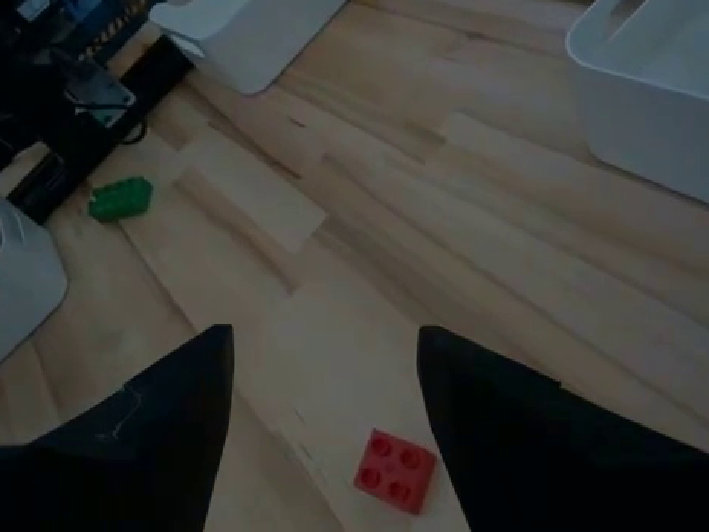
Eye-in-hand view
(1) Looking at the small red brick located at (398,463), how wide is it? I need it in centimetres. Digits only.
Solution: 3
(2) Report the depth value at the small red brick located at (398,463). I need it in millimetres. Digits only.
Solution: 253
